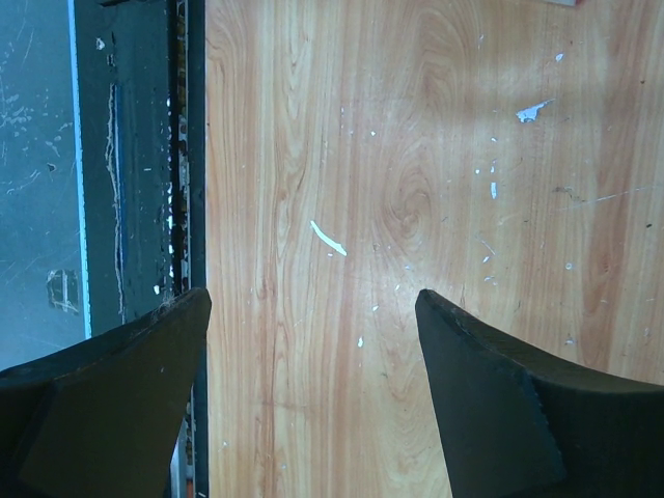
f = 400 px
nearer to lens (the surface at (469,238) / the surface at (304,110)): the surface at (469,238)
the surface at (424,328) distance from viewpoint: 6 in
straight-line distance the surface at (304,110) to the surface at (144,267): 8 in
